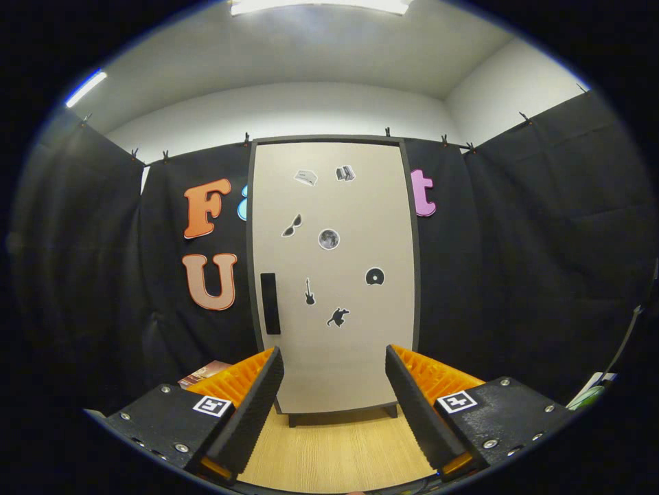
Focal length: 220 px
Please give distance of the surface at x=309, y=263 from the surface at x=471, y=335. Use centimetres.
About 112.4 centimeters.
what depth is the shoe cabinet at x=334, y=275 at
Use centimetres.
About 47.9 centimeters.
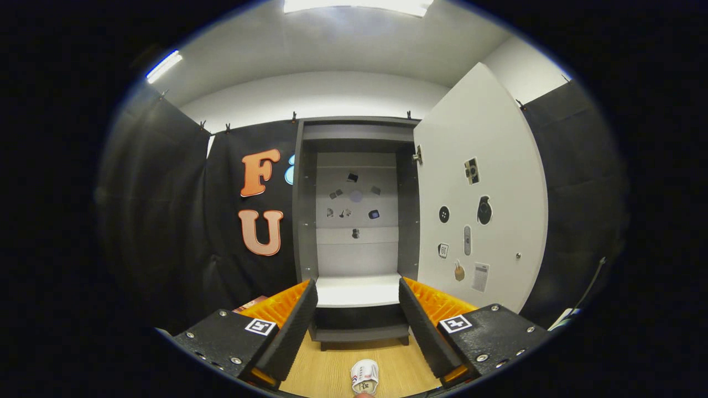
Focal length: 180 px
Please give distance of the cabinet at x=357, y=221 from the door at x=498, y=182. Use centimetres.
About 62.5 centimeters.
what depth is the door at x=498, y=182 at
Use centimetres.
About 20.2 centimeters.
